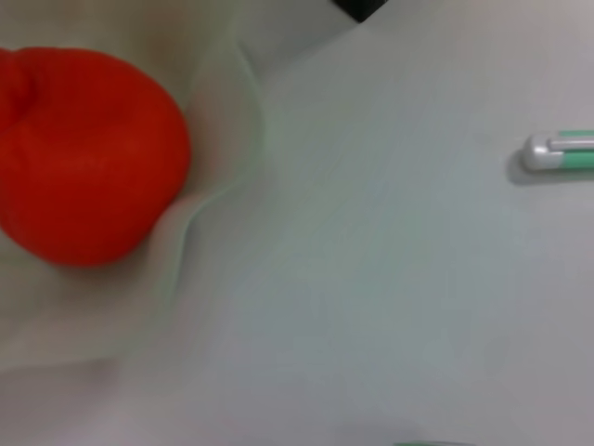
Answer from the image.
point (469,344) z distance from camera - 225 mm
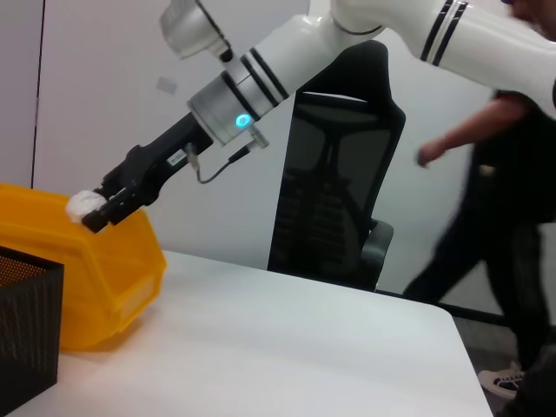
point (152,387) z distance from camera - 480 mm
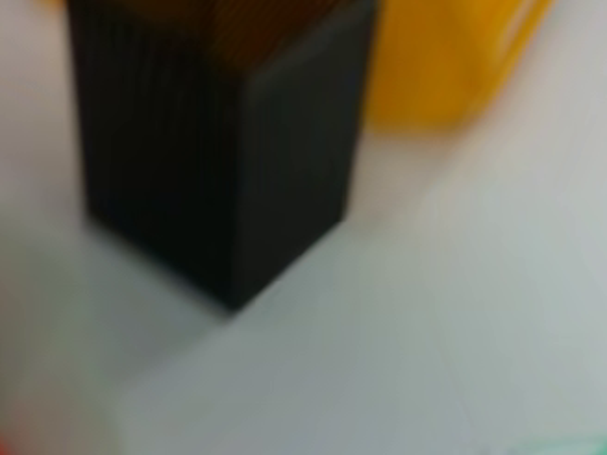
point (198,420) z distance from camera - 355 mm
